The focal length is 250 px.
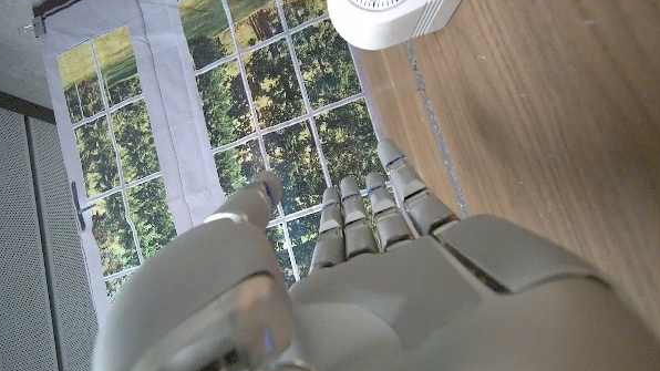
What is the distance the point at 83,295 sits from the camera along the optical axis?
115.3 cm

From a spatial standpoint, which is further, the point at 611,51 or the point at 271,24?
the point at 271,24

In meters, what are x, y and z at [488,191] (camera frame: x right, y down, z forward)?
(0.134, 0.005, 0.207)

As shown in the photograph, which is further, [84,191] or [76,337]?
[76,337]

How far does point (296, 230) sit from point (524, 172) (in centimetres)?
47.5

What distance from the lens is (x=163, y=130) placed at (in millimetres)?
648

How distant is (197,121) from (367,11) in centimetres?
58.0

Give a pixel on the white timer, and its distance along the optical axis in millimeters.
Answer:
[398, 13], 176 millimeters

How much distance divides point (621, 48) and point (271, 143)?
0.56 m

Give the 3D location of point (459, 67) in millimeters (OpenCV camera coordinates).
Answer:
(105, -88, 204)

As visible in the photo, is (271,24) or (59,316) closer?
(271,24)

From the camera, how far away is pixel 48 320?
111.6 centimetres

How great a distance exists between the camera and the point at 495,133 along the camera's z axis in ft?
0.59

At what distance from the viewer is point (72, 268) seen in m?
1.17

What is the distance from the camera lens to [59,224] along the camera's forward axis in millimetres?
1184

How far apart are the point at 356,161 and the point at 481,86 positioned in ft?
1.26

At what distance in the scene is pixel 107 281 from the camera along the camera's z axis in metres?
0.64

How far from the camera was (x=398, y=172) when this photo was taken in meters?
0.14
